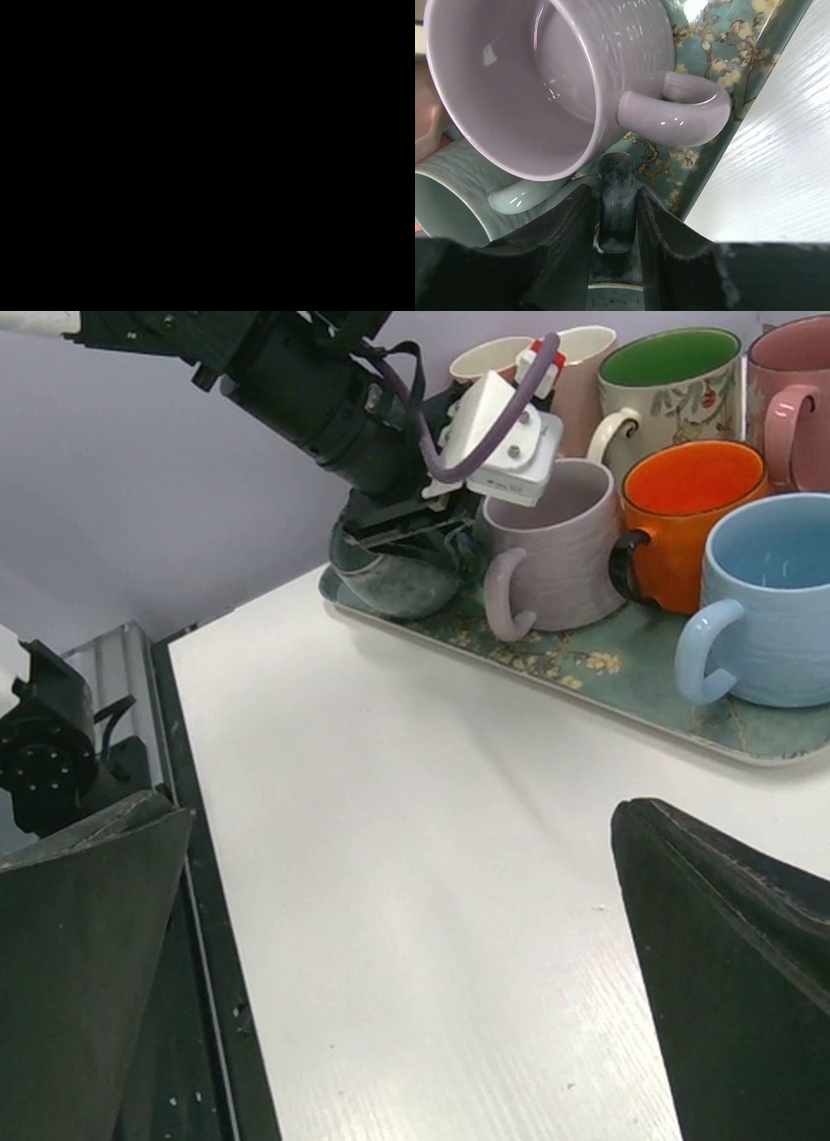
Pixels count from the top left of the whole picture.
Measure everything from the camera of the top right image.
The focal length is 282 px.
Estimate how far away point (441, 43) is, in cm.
12.4
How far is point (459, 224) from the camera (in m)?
0.228
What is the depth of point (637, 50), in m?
0.117
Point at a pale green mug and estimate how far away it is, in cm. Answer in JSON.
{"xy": [449, 201], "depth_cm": 22.5}
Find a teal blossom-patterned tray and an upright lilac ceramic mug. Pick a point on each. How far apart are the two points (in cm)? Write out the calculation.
Teal blossom-patterned tray: pixel (727, 71), depth: about 15.9 cm
Upright lilac ceramic mug: pixel (539, 78), depth: about 19.7 cm
Difference across the image: about 11.8 cm
Depth difference = 19.7 - 15.9 = 3.8 cm
Total distance = sqrt(difference across the image^2 + depth difference^2) = sqrt(11.8^2 + 3.8^2) = 12.4 cm
